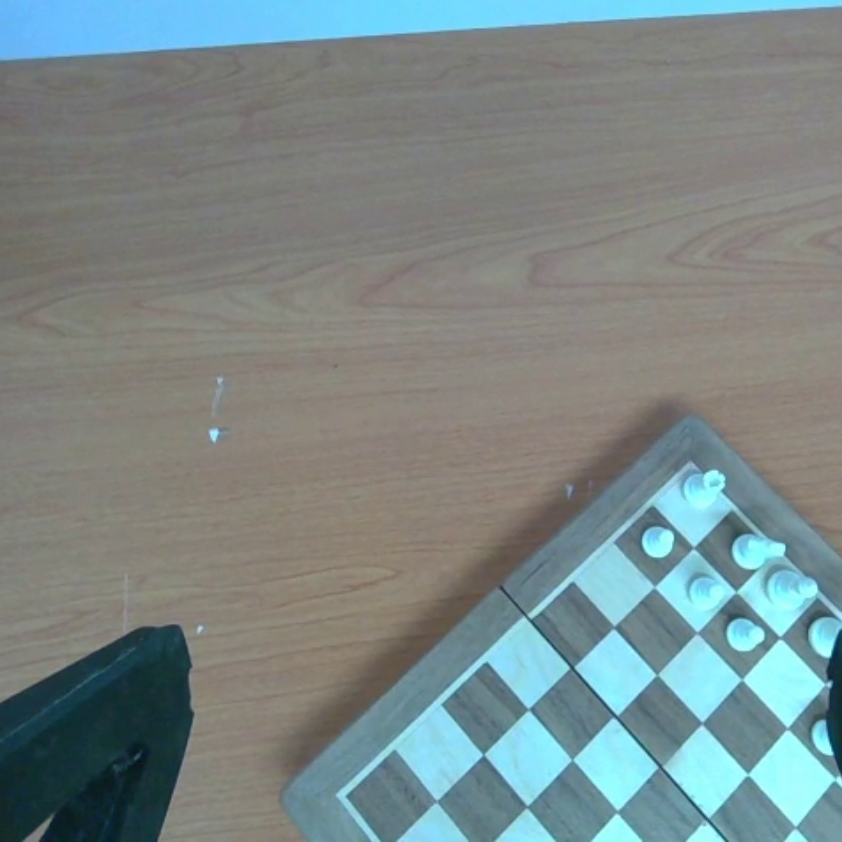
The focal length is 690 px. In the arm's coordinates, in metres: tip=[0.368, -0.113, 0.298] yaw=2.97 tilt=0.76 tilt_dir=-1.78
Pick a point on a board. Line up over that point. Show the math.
Board: pixel (591, 708)
Where the gripper would land: (488, 660)
Offset right in the image: about 0.050 m
Offset up in the image: about -0.022 m
Image right, in the arm's axes = (cos(yaw), sin(yaw)) = (cos(2.97), sin(2.97)) = (-0.985, 0.171)
Image up, in the arm's axes = (-sin(yaw), cos(yaw)) = (-0.171, -0.985)
Move = offset right * image right + offset up * image up = 0.050 * (-0.985, 0.171) + (-0.022) * (-0.171, -0.985) = (-0.045, 0.030) m
Target = tip + move = (0.368, -0.113) + (-0.045, 0.030) = (0.323, -0.083) m
Distance to move = sqrt((-0.045)^2 + 0.030^2) = 0.054 m
Lined up to begin with (within 0.02 m)? 0.054 >= 0.02, so no
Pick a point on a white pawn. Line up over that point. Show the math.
White pawn: pixel (752, 551)
Where the gripper would land: (488, 660)
Offset right in the image: about 0.135 m
Offset up in the image: about 0.054 m
Image right, in the arm's axes = (cos(yaw), sin(yaw)) = (cos(2.97), sin(2.97)) = (-0.985, 0.171)
Image up, in the arm's axes = (-sin(yaw), cos(yaw)) = (-0.171, -0.985)
Move = offset right * image right + offset up * image up = 0.135 * (-0.985, 0.171) + 0.054 * (-0.171, -0.985) = (-0.142, -0.030) m
Target = tip + move = (0.368, -0.113) + (-0.142, -0.030) = (0.226, -0.143) m
Distance to move = sqrt((-0.142)^2 + (-0.030)^2) = 0.145 m
Lined up to begin with (within 0.02 m)? 0.145 >= 0.02, so no
